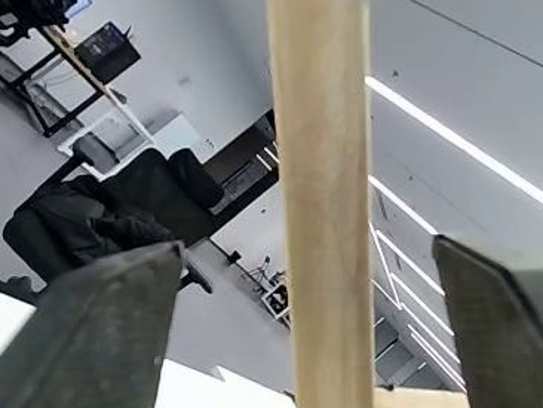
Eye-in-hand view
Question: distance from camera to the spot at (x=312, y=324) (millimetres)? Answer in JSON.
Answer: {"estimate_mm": 100}

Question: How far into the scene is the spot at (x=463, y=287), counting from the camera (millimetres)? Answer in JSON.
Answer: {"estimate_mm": 85}

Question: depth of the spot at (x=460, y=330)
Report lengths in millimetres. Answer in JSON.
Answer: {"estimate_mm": 88}

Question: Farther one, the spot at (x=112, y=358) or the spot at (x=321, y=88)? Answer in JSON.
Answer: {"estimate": "spot at (x=321, y=88)"}

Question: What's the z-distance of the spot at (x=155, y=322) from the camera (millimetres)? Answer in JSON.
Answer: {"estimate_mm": 86}

